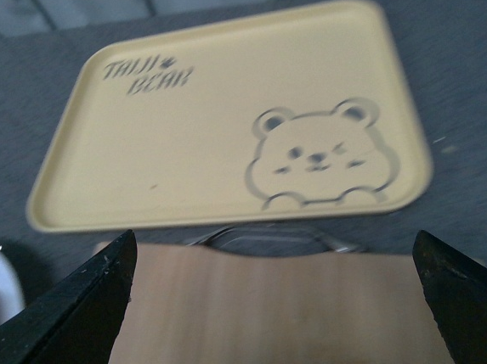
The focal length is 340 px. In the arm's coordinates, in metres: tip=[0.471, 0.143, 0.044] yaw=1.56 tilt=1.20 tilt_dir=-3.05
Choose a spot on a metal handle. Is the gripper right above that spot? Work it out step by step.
Metal handle: at (266, 236)
Where the gripper would land: (302, 321)
Error right in the picture ~ -0.019 m
Error up in the picture ~ 0.056 m
Picture right, in the arm's axes = (cos(yaw), sin(yaw)) = (cos(1.56), sin(1.56)) = (0.011, 1.000)
Picture up, in the arm's axes = (-sin(yaw), cos(yaw)) = (-1.000, 0.011)
Move = error right * picture right + error up * picture up = -0.019 * (0.011, 1.000) + 0.056 * (-1.000, 0.011) = (-0.056, -0.018) m
New position = tip + move = (0.471, 0.143) + (-0.056, -0.018) = (0.415, 0.125) m
Length of the move = sqrt((-0.056)**2 + (-0.018)**2) = 0.059 m
Lined up (within 0.02 m)? 0.059 >= 0.02, so no
